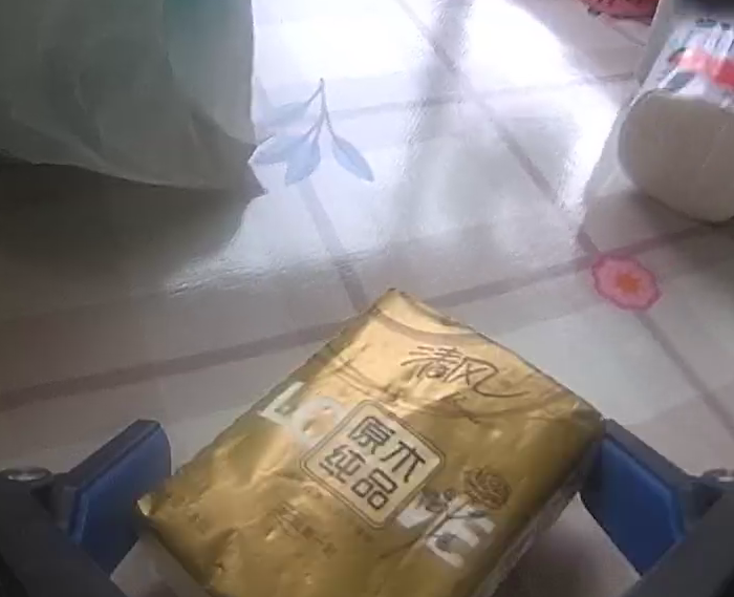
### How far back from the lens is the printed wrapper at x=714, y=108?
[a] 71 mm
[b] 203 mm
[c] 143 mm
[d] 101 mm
b

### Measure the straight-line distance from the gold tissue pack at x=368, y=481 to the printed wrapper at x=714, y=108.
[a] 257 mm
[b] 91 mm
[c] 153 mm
c

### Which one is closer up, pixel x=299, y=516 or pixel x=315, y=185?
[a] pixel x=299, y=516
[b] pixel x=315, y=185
a

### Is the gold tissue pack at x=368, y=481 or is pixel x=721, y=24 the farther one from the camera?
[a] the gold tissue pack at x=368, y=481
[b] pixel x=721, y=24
b

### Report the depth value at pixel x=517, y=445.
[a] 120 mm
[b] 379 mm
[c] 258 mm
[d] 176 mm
a

